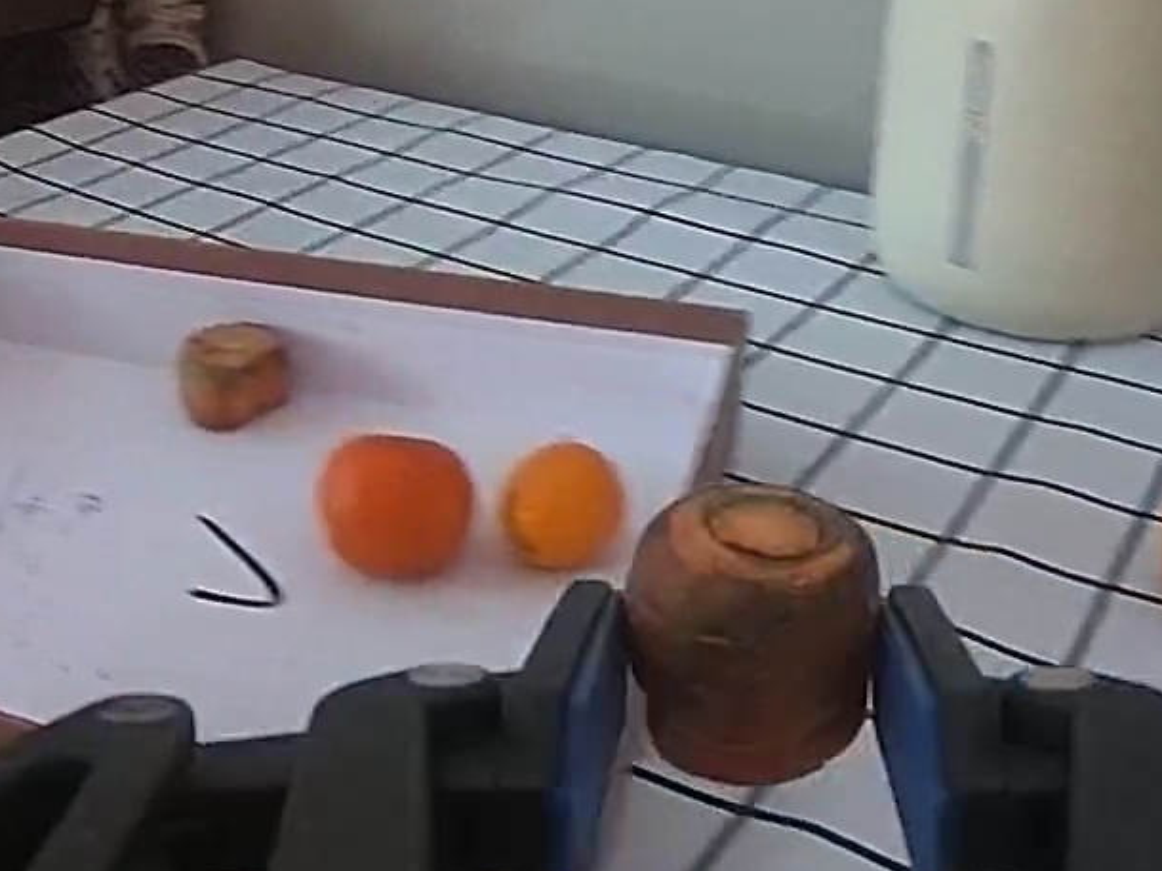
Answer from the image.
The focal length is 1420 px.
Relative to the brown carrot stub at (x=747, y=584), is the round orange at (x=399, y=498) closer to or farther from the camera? farther
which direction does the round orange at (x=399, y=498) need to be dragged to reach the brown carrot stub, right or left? right
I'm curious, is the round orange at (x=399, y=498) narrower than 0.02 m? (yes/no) No
